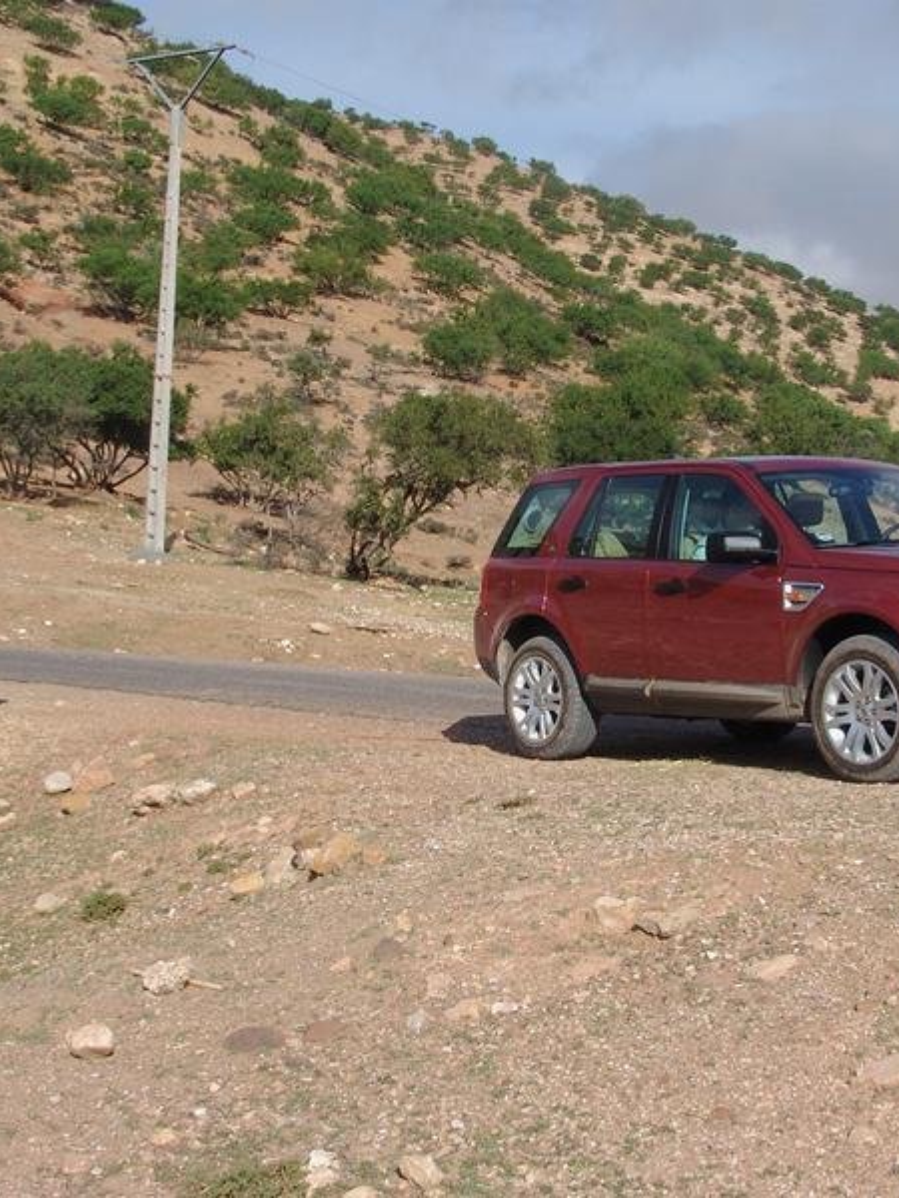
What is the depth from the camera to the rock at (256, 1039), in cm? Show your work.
Opposite edges: (224, 1039), (282, 1039)
Actual size parallel to the image plane ≈ 22.3 cm
Apparent size = 282 − 224 = 58 px
Focal length ≈ 1740 px
Depth = focal length × actual size / apparent size = 1740 × 22.3 / 58 = 669.0 cm
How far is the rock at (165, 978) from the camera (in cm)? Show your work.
Opposite edges: (140, 982), (192, 969)
Actual size parallel to the image plane ≈ 22.7 cm
Apparent size = √((192 − 140)² + (982 − 969)²) = 54 px
Depth = focal length × actual size / apparent size = 1740 × 22.7 / 54 = 731.4 cm
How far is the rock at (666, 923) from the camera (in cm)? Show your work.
Opposite edges: (633, 928), (700, 916)
Actual size parallel to the image plane ≈ 26.8 cm
Apparent size = √((700 − 633)² + (928 − 916)²) = 68 px
Depth = focal length × actual size / apparent size = 1740 × 26.8 / 68 = 685.8 cm
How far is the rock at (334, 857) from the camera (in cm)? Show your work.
Opposite edges: (309, 872), (357, 838)
Actual size parallel to the image plane ≈ 28.3 cm
Apparent size = √((357 − 309)² + (872 − 838)²) = 59 px
Depth = focal length × actual size / apparent size = 1740 × 28.3 / 59 = 834.6 cm
